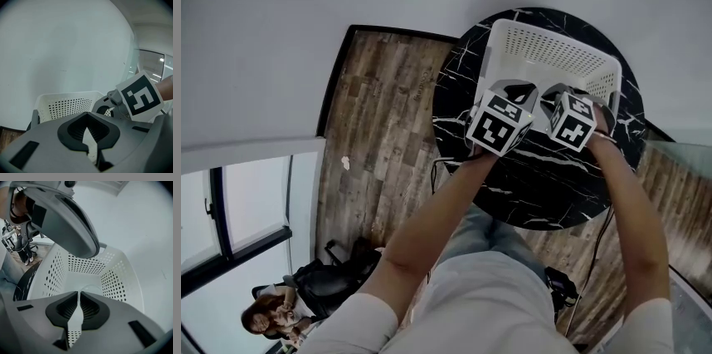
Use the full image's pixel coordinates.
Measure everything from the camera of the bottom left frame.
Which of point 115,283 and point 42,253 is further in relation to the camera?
point 42,253

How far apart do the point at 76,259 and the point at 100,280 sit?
0.667 feet

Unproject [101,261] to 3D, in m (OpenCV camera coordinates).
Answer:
(0.072, -0.029, 0.235)

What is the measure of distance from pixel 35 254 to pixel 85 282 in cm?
169.5

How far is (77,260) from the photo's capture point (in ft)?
0.752

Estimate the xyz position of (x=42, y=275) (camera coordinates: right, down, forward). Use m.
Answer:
(-0.089, 0.017, 0.081)

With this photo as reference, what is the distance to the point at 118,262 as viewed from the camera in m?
0.212

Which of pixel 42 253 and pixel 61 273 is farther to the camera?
pixel 42 253

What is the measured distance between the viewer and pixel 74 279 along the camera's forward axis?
0.286m

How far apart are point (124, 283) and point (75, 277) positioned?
0.244m

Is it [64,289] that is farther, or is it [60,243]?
[64,289]

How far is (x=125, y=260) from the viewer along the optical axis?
0.590ft

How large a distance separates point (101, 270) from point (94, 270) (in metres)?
0.041

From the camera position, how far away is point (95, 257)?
0.719 feet

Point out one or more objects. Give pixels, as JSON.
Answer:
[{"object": "cup", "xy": [91, 287]}]

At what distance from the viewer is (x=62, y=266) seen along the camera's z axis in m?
0.209

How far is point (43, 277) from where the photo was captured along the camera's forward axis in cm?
8.5

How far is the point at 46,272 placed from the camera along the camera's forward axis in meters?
0.096
